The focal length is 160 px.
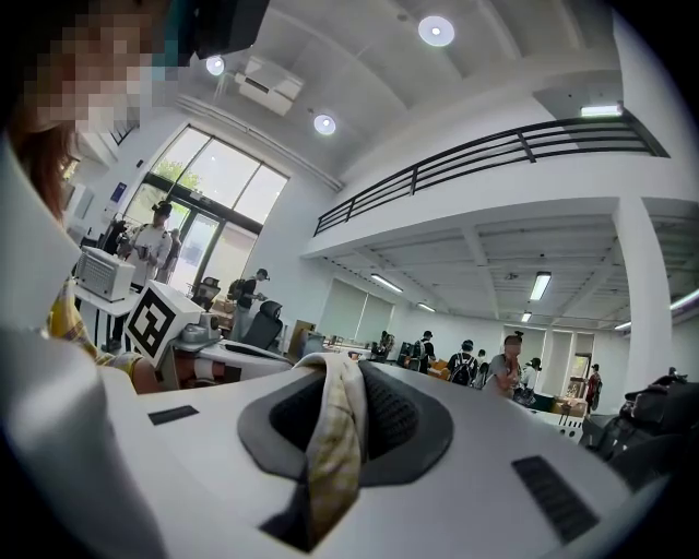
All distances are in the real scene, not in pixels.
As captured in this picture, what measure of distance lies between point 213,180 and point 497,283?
285.23 inches

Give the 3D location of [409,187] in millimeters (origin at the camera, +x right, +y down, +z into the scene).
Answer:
(877, -1420, 2222)

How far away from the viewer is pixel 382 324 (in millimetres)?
6338

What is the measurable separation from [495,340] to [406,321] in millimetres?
3325

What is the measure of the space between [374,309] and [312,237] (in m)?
3.416

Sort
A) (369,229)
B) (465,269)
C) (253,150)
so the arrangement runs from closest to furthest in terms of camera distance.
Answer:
1. (369,229)
2. (465,269)
3. (253,150)

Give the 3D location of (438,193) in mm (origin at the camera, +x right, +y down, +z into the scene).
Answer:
(957, -957, 1560)

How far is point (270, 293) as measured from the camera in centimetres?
405.4

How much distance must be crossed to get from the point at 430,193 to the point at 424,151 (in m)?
1.374

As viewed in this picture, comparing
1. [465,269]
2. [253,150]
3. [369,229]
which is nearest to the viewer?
[369,229]

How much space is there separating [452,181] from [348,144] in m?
3.707

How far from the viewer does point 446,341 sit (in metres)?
5.297

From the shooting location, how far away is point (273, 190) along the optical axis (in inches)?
164.33

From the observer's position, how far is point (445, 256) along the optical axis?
2.557 metres

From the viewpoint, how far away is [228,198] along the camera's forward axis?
3.592m

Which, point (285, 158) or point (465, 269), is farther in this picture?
point (285, 158)

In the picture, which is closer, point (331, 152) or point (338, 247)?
point (338, 247)

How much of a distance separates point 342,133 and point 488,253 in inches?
178.25

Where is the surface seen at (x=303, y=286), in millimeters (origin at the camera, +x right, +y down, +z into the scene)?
(-1347, 153, 4550)

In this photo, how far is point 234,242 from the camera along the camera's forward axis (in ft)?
12.468

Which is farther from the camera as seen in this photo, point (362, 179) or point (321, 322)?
point (321, 322)

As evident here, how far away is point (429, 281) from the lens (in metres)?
3.860

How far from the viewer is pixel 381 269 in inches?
140.18
